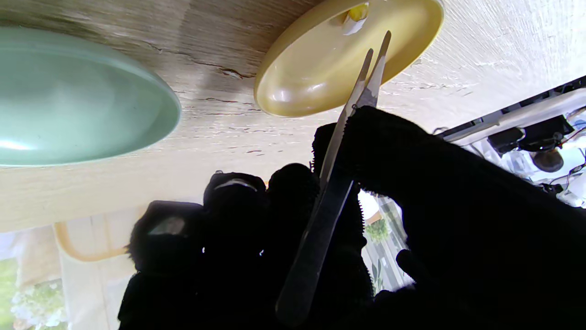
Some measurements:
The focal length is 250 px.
Input: whether pixel (x=70, y=244) is farther from the viewer than the yellow-and-white capsule at (x=355, y=19)
Reply YES or NO.
Output: YES
Input: How far is pixel (x=259, y=93) from me, looking through this camera? (Unit: centimeters)
Output: 12.7 centimetres
Input: I'd like to know which is nearer the camera: the pale green bowl at (x=78, y=101) or pixel (x=214, y=108).
Output: The pale green bowl at (x=78, y=101)
Input: Please identify which of pixel (x=209, y=221) and pixel (x=196, y=95) is nearest the camera.
Output: Pixel (x=209, y=221)
Input: Please verify whether the lens is less than 47 centimetres from pixel (x=47, y=203). Reply YES or NO.
Output: YES
Input: dist the pale green bowl at (x=78, y=101) to the yellow-and-white capsule at (x=355, y=19)? (Unit: centimeters)
Output: 13.5 centimetres
